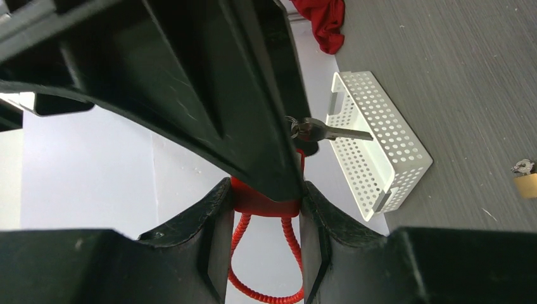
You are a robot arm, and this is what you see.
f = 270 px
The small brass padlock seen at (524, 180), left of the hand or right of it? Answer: Right.
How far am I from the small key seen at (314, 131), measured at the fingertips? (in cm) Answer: Approximately 4.1 centimeters.
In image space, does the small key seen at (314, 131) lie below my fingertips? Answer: No.
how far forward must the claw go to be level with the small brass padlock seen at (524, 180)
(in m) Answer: Approximately 0.094 meters.
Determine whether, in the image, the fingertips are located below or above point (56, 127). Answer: Below.
